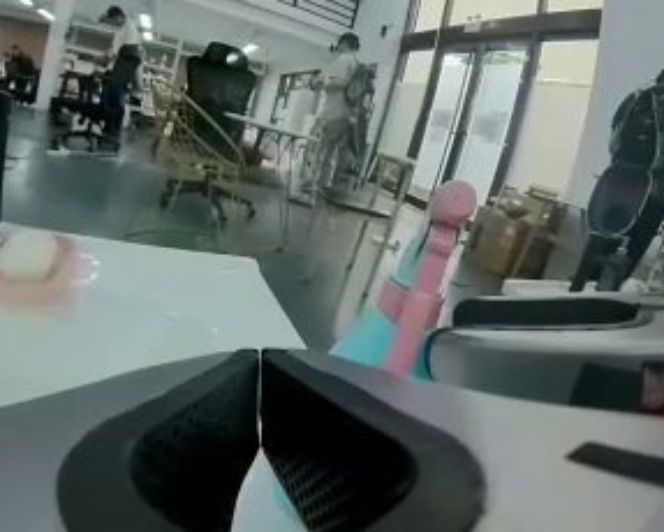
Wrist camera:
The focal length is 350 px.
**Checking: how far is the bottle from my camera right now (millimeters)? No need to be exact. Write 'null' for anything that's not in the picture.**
136 mm from the camera.

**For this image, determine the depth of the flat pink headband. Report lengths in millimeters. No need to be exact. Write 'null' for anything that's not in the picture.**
null

